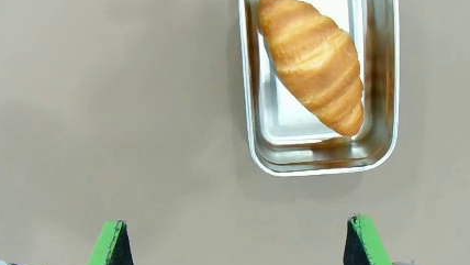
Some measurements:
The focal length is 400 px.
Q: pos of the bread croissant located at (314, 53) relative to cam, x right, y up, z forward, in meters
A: 0.071, 0.052, 0.308
